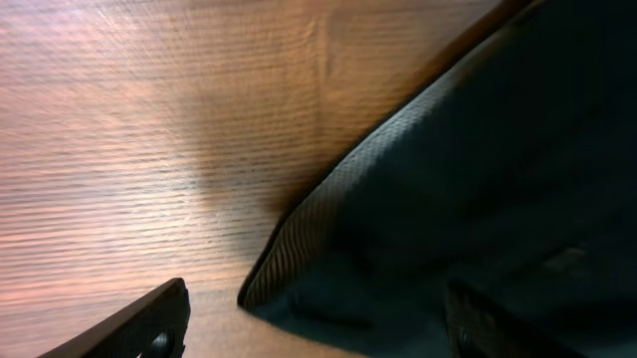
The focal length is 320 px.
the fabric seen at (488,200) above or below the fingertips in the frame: above
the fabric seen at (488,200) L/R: right
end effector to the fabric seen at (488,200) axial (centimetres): 3.3
